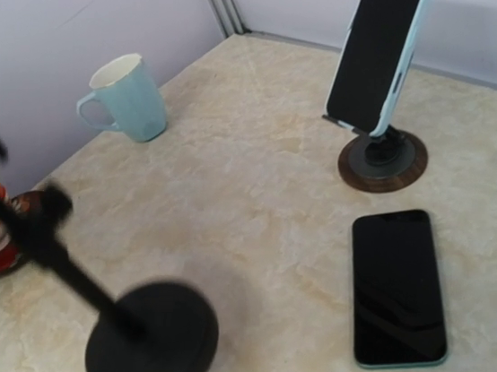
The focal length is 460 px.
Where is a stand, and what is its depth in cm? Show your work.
Position in the image: (387, 162)
Opposite edges: (339, 172), (425, 149)
Size in pixels = sqrt((425 - 339)**2 + (172 - 149)**2) = 89 px
Real size ~ 9.2 cm
Depth = focal length * real size / size in pixels = 460 * 9.2 / 89 = 47.6 cm
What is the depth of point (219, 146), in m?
0.592
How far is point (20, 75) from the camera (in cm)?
67.8
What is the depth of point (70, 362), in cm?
43.8
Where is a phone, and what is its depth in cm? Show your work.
Position in the image: (398, 307)
Opposite edges: (353, 294), (440, 286)
Size in pixels = sqrt((440 - 353)**2 + (294 - 286)**2) = 87 px
Real size ~ 7.0 cm
Depth = focal length * real size / size in pixels = 460 * 7.0 / 87 = 37.0 cm
